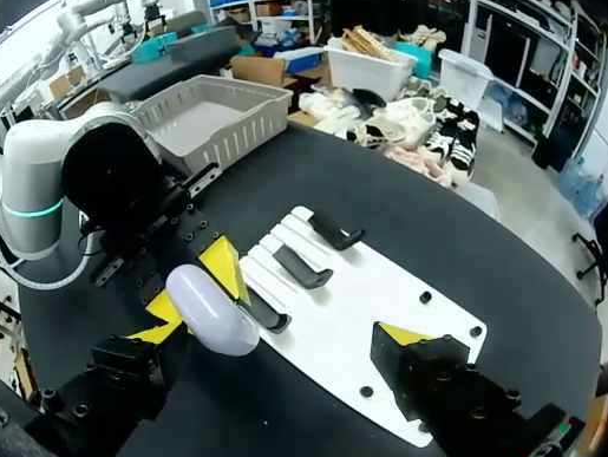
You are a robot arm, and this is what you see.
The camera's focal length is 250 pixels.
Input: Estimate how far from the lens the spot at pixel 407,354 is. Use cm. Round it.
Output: The camera is 8 cm from the spot at pixel 407,354.
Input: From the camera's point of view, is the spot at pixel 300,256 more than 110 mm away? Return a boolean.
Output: True
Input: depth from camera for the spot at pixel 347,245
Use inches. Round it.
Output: 11 in.
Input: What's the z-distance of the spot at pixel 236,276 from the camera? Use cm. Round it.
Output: 13 cm or so.
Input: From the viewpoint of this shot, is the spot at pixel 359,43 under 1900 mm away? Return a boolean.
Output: True
